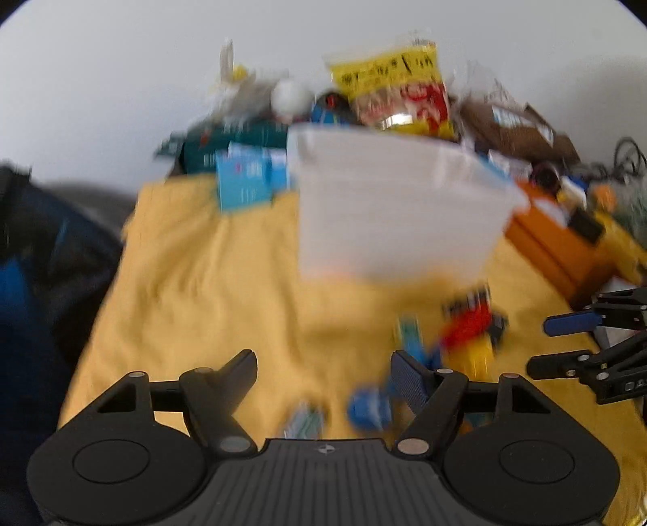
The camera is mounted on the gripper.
**Question:** the point at column 526, row 88 or the orange box nearer to camera
Format: JSON
**Answer:** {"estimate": "orange box"}

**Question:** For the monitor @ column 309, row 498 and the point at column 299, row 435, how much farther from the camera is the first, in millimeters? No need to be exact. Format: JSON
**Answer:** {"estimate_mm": null}

**Question:** Find a yellow cloth and give the pixel. Format: JSON
**Answer:** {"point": [201, 283]}

**Question:** Point to a white plastic bin. Format: JSON
**Answer:** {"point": [396, 211]}

**Question:** Do you have the yellow snack bag in sight? Format: JSON
**Answer:** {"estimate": true}

